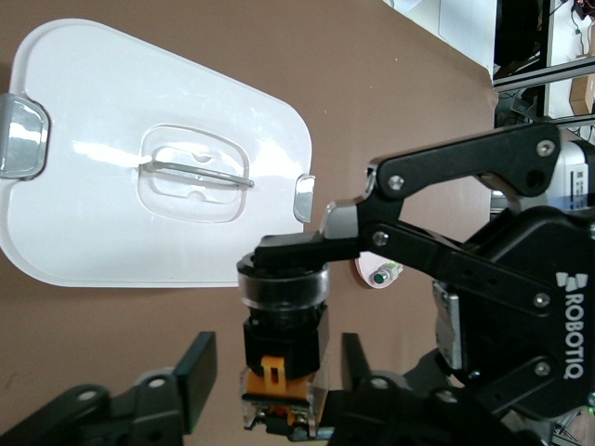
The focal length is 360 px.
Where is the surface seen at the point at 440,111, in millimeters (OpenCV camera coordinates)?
(383, -315, 983)

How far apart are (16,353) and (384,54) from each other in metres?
0.847

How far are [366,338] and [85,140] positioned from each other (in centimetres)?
70.8

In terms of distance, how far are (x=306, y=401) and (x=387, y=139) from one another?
783 mm

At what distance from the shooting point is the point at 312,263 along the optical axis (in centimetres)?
12.5

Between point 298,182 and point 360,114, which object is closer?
point 298,182

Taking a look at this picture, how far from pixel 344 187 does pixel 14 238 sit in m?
0.572

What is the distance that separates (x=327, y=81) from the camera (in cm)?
70.3

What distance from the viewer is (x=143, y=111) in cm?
34.1

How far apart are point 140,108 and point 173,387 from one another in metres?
0.301

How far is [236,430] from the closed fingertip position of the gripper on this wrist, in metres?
0.533

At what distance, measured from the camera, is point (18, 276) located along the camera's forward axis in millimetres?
406

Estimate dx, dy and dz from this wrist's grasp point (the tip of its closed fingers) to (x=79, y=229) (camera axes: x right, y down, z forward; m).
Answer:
(-0.181, -0.060, 0.146)

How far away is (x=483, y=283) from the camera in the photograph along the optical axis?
0.123 meters

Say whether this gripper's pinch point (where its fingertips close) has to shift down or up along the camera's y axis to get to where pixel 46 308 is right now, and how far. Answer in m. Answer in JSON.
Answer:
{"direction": "down", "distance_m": 0.036}

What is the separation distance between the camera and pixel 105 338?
468mm

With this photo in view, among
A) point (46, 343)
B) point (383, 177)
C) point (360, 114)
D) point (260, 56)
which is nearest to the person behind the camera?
point (383, 177)

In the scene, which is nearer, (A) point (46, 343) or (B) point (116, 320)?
(A) point (46, 343)

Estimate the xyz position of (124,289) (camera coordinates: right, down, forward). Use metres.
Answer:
(-0.236, 0.084, 0.479)

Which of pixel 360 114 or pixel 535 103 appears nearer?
pixel 360 114

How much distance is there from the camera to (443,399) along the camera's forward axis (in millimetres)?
104

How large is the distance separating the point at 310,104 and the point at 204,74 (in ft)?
1.078

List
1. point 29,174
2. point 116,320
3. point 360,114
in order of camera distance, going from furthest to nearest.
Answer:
point 360,114
point 116,320
point 29,174

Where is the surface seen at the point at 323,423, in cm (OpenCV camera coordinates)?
(0.9, 7.7, 14.1)

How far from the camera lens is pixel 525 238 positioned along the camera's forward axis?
0.122m

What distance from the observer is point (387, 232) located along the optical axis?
122 mm

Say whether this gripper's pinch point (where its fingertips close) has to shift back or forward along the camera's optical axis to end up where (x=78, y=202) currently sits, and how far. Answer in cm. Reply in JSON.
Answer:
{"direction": "forward", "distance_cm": 14.5}
